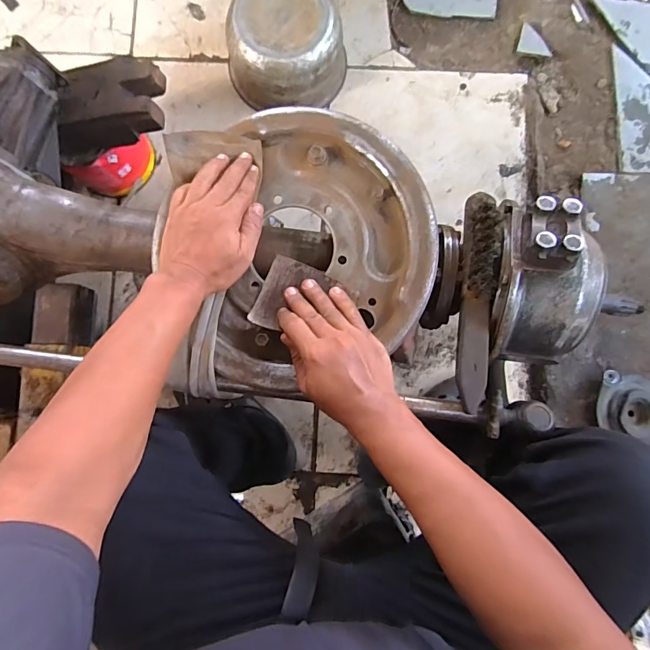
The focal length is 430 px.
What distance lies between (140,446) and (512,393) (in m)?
0.677

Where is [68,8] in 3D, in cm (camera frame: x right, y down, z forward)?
(-52.3, -64.5, 87.2)

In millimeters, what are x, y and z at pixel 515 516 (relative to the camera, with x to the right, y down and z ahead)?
(144, 145, 325)

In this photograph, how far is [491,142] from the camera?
0.842 meters

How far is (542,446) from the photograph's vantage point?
43.7 centimetres

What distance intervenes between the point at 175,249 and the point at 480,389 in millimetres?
340

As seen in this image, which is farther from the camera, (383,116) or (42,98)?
(383,116)

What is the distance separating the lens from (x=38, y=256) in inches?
19.95

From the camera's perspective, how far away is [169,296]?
391mm

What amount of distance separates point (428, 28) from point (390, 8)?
0.086 meters

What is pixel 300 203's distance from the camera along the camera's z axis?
0.469m

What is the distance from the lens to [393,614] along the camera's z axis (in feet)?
1.343

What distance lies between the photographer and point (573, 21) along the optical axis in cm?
85.9

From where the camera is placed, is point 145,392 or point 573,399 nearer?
point 145,392

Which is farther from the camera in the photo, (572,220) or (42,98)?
(42,98)

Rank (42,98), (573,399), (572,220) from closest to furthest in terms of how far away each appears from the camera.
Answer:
(572,220), (42,98), (573,399)

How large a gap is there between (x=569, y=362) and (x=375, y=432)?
1.853 feet

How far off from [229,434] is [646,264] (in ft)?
2.674

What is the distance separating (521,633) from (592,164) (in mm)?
851

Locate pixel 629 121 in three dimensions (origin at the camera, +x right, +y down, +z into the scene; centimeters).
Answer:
(59.4, -39.7, 83.5)

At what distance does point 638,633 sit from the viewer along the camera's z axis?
69.3 cm

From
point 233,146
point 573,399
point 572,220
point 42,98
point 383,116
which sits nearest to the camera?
point 572,220

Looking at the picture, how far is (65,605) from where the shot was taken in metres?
0.232
